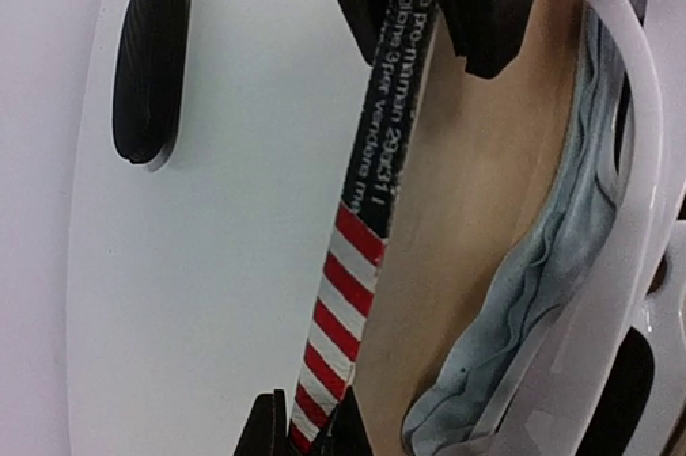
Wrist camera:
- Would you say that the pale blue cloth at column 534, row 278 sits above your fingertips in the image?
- Yes.
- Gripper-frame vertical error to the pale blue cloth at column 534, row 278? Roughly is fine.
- Go 2 cm up.
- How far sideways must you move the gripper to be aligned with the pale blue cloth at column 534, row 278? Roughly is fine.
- 6 cm to the right, approximately.
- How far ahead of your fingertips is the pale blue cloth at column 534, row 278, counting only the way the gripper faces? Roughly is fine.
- That'd be 2 cm.
